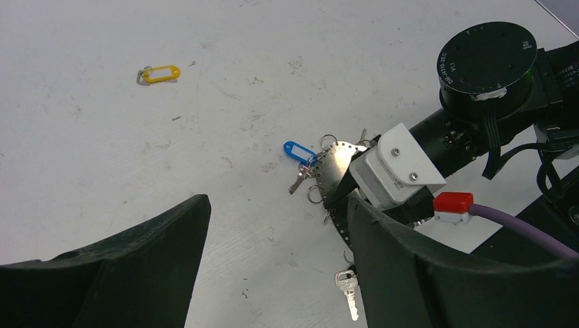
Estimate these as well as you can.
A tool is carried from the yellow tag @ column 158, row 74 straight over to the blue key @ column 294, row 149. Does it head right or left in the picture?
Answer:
Right
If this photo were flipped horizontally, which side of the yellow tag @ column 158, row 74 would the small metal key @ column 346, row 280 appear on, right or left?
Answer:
Left
